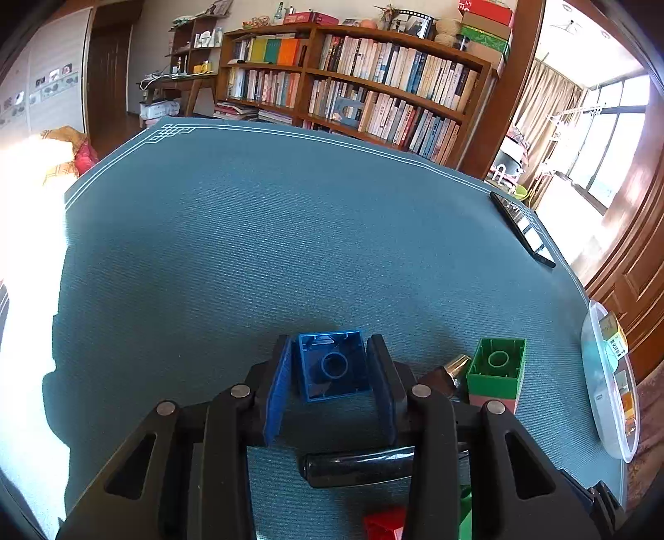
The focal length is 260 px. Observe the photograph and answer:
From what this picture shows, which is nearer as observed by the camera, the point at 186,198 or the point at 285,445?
the point at 285,445

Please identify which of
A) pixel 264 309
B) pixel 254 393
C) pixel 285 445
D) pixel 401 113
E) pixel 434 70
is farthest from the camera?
pixel 401 113

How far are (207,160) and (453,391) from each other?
0.312 m

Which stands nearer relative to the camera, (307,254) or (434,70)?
(307,254)

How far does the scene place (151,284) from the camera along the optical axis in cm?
13.5

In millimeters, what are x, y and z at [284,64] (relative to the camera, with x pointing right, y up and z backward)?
(-239, 1180, -1032)

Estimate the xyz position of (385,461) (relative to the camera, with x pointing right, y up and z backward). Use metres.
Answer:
(0.023, -0.074, -0.082)

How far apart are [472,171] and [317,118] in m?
0.784

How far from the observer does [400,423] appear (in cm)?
6.8

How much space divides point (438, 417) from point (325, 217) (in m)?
0.181

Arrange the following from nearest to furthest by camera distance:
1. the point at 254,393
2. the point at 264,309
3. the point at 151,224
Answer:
the point at 254,393 → the point at 264,309 → the point at 151,224

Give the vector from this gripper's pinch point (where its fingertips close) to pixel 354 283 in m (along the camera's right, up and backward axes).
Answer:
(0.018, 0.031, -0.041)

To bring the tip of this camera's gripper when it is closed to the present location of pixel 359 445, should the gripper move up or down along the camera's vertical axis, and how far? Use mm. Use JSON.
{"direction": "down", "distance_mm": 47}

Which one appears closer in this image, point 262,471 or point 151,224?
point 262,471

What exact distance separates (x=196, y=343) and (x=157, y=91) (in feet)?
9.770

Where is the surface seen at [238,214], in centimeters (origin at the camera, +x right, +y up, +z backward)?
(-7.3, 5.1, -19.5)

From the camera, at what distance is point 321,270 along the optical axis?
17.4cm

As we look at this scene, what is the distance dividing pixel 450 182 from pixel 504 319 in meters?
0.258

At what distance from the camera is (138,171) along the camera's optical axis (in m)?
0.215

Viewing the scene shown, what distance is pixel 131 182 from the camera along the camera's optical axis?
0.200 metres

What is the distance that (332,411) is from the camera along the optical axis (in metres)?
0.114

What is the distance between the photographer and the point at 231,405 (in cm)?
6.9

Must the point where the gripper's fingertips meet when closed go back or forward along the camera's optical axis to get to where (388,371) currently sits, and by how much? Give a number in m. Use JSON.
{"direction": "back", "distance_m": 0.040}

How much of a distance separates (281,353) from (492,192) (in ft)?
1.472

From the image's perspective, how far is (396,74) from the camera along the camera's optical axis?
0.788 metres

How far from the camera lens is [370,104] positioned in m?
0.927

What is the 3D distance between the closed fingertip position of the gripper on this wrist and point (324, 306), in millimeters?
30
